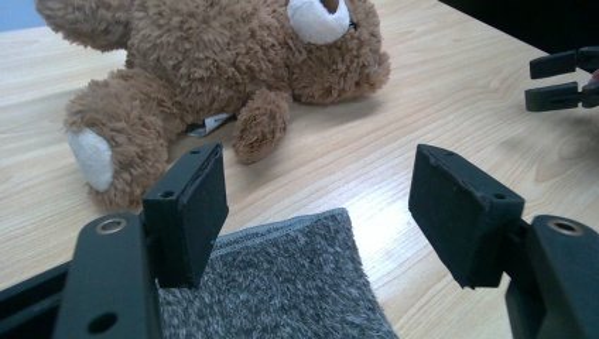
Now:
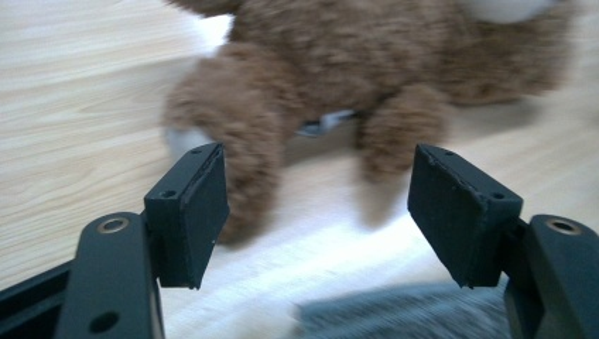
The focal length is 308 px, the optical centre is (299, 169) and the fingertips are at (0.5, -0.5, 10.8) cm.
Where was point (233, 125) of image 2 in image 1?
[118, 124]
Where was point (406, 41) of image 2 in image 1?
[248, 60]
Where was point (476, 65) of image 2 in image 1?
[312, 74]
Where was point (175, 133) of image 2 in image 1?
[73, 134]
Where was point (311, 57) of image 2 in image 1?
[180, 75]
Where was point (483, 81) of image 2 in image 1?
[322, 85]
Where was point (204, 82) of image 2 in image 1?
[93, 96]
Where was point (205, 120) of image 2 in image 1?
[96, 122]
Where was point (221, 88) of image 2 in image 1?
[107, 100]
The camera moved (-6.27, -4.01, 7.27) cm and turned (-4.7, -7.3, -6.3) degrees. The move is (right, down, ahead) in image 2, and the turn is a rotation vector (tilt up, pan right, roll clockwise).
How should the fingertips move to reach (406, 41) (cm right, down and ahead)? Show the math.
In image 1: (248, 60)
Lens distortion: small
Corrected for the turn = (248, 60) rotated by (4.7, 7.3, 6.3) degrees = (300, 29)
Disparity in x = 300 - 406 = -106 px
Pixels from centre = 300 - 299 = 1 px
Depth = (focal length * move right - pixels from centre * move ahead) / disparity = (308 * (-6.27) - 1 * 7.27) / (-106) = (-1931.16 - 7.27) / (-106) = -1938.43 / (-106) = 18.3 cm
Right of the camera = (x - centre x) * depth / focal length = (406 - 299) * 18.3 / 308 = 6.4 cm
Down from the camera = (y - centre y) * depth / focal length = (41 - 169) * 18.3 / 308 = -7.6 cm
From the fingertips = (right, down, depth) - fingertips = (6.4, -7.6, 18.3) - (0.5, -0.5, 10.8) = (5.9, -7.1, 7.5) cm
Would closing now pinch that exact spot? no
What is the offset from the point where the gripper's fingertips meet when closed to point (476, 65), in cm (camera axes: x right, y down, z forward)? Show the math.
In image 1: (312, 74)
Lens distortion: small
Corrected for the turn = (312, 74) rotated by (4.7, 7.3, 6.3) degrees = (365, 48)
Disparity in x = 365 - 476 = -111 px
Pixels from centre = 365 - 299 = 66 px
Depth = (focal length * move right - pixels from centre * move ahead) / disparity = (308 * (-6.27) - 66 * 7.27) / (-111) = (-1931.16 - 479.82) / (-111) = -2410.98 / (-111) = 21.7 cm
Right of the camera = (x - centre x) * depth / focal length = (476 - 299) * 21.7 / 308 = 12.5 cm
Down from the camera = (y - centre y) * depth / focal length = (65 - 169) * 21.7 / 308 = -7.3 cm
From the fingertips = (right, down, depth) - fingertips = (12.5, -7.3, 21.7) - (0.5, -0.5, 10.8) = (12.0, -6.8, 10.9) cm
Would closing now pinch that exact spot? no
